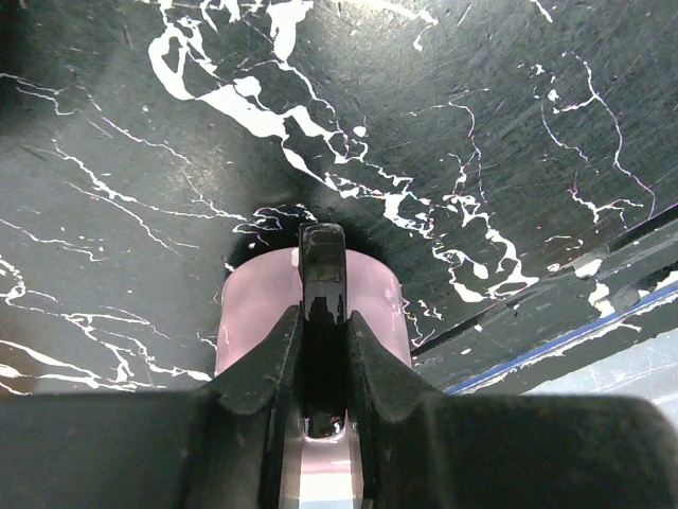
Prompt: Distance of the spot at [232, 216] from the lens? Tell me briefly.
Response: Close to 17.7cm.

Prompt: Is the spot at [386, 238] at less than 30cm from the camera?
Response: yes

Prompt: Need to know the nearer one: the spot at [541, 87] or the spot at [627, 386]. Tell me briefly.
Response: The closer one is the spot at [541, 87].

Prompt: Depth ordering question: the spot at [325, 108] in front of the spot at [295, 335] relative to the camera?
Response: no

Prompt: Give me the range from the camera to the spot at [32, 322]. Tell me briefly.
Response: Depth: 21.1cm.

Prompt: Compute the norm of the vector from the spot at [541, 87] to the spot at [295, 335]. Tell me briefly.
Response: About 12.7cm.

